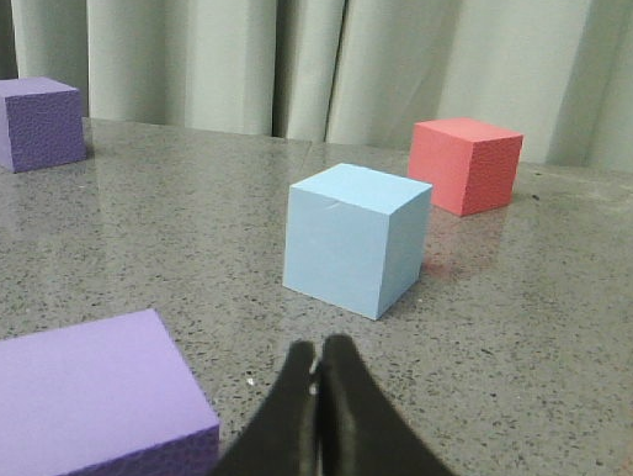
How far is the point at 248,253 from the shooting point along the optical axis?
1.244 feet

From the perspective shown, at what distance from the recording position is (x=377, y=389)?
3.66 inches

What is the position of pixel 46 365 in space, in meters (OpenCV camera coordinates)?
(-0.075, 0.035, 0.171)

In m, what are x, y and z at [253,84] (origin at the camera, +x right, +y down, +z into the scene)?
(-0.065, -0.157, 0.618)

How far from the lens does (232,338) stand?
29.5cm

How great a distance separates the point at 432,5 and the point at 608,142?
0.239m

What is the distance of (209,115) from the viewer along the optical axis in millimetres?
647

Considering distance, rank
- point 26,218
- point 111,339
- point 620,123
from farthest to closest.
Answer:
point 620,123 > point 26,218 > point 111,339

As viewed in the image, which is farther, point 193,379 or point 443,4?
point 443,4

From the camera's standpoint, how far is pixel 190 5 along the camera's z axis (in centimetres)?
61.5

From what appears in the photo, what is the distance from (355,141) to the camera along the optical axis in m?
0.631

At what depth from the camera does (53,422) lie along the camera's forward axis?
0.152 m

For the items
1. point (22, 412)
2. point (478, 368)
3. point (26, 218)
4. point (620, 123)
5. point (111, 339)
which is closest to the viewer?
point (22, 412)

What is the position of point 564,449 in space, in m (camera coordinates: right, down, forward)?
(0.098, 0.083, 0.243)

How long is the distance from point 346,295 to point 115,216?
0.599ft

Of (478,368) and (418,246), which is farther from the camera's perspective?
(418,246)

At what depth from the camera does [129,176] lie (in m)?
0.487

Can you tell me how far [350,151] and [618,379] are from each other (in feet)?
1.217

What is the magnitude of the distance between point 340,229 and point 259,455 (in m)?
0.242

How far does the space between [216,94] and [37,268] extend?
1.117ft

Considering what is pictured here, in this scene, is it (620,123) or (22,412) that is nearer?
(22,412)

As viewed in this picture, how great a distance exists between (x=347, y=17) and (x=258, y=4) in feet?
0.290

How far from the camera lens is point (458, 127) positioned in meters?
0.480
